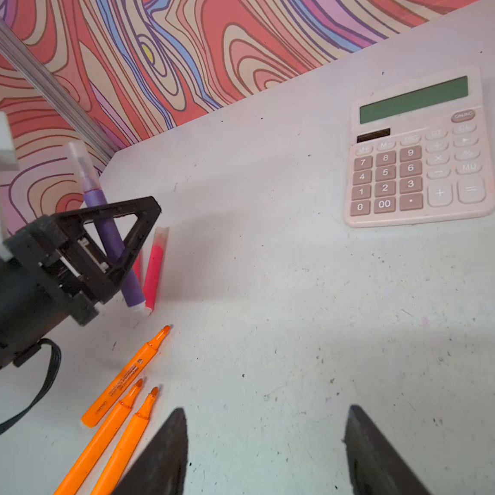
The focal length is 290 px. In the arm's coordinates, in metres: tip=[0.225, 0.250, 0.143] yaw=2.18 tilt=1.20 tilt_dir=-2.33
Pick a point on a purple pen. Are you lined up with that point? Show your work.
Purple pen: at (112, 233)
Spot straight below the gripper: (352, 465)
Error right in the image ≈ -0.133 m
Error up in the image ≈ 0.142 m
Image right, in the arm's axes = (cos(yaw), sin(yaw)) = (cos(2.18), sin(2.18)) = (-0.572, 0.820)
Image up, in the arm's axes = (-sin(yaw), cos(yaw)) = (-0.820, -0.572)
Move = error right · image right + error up · image up = -0.133 · (-0.572, 0.820) + 0.142 · (-0.820, -0.572) = (-0.040, -0.190) m
Goal = tip + move = (0.225, 0.250) + (-0.040, -0.190) = (0.185, 0.060) m
Distance to move = √((-0.040)² + (-0.190)²) = 0.194 m
Lined up (within 0.02 m)? 0.194 ≥ 0.02, so no
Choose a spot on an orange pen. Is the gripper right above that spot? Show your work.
Orange pen: at (107, 399)
Spot straight below the gripper: (352, 465)
Error right in the image ≈ -0.233 m
Error up in the image ≈ 0.064 m
Image right, in the arm's axes = (cos(yaw), sin(yaw)) = (cos(2.18), sin(2.18)) = (-0.572, 0.820)
Image up, in the arm's axes = (-sin(yaw), cos(yaw)) = (-0.820, -0.572)
Move = error right · image right + error up · image up = -0.233 · (-0.572, 0.820) + 0.064 · (-0.820, -0.572) = (0.081, -0.228) m
Goal = tip + move = (0.225, 0.250) + (0.081, -0.228) = (0.306, 0.022) m
Distance to move = √(0.081² + (-0.228)²) = 0.242 m
Lined up (within 0.02 m)? 0.242 ≥ 0.02, so no
